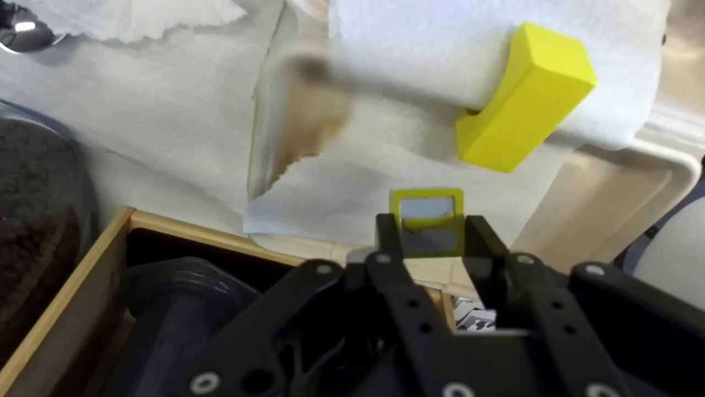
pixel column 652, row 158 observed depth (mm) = 212
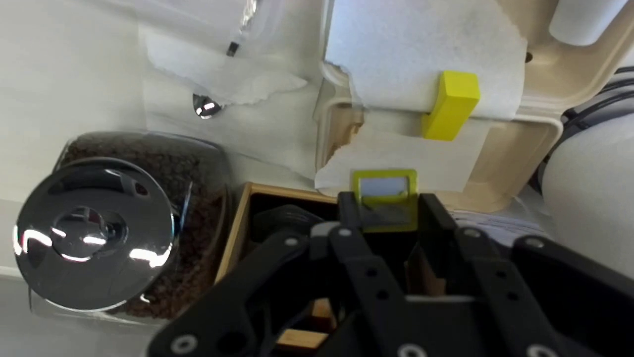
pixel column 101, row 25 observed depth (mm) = 335
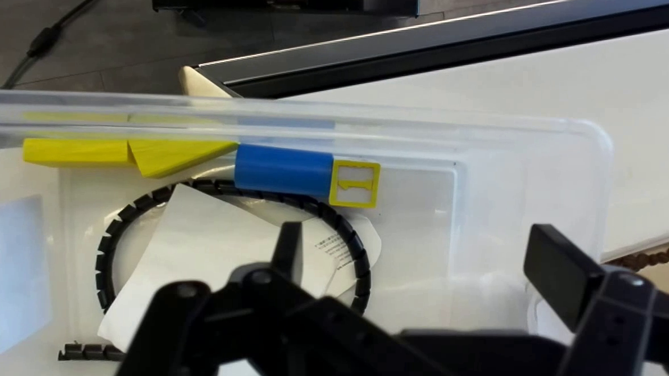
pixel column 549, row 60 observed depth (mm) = 293
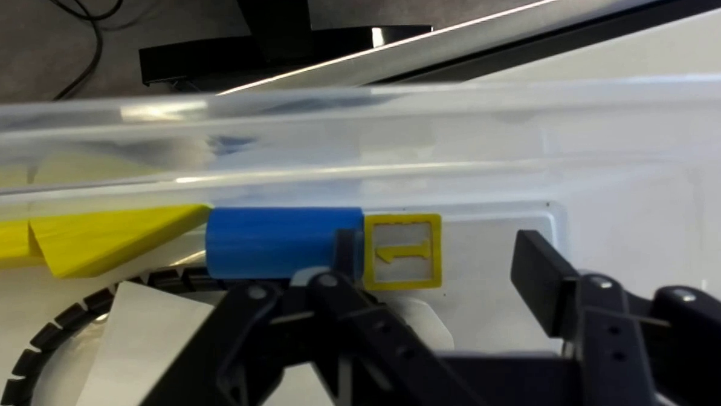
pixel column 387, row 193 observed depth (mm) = 205
